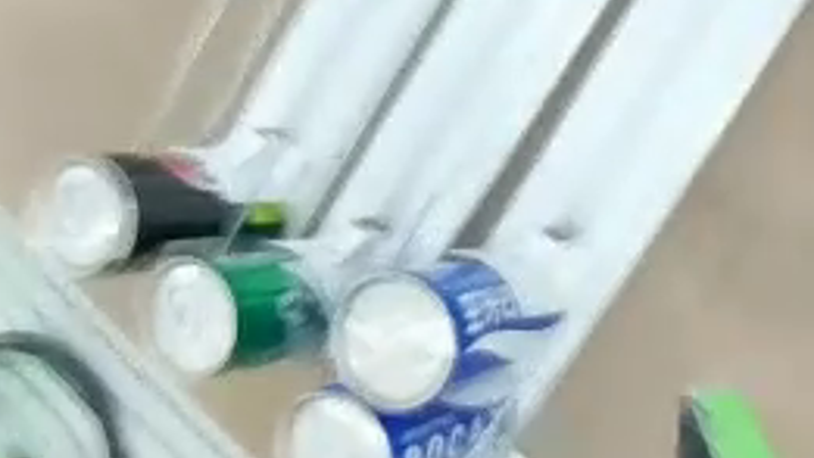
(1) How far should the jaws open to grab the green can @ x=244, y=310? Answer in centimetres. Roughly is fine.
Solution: It's about 5 cm across.
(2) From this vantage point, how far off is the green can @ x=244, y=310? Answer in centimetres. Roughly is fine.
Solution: The camera is 45 cm from the green can @ x=244, y=310.
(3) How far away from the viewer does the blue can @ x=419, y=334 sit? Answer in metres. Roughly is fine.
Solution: 0.41 m, roughly.
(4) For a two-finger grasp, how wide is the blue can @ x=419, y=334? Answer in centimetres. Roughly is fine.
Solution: It measures about 5 cm.
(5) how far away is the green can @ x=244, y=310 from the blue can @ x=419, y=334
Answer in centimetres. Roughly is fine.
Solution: Somewhere around 8 cm.
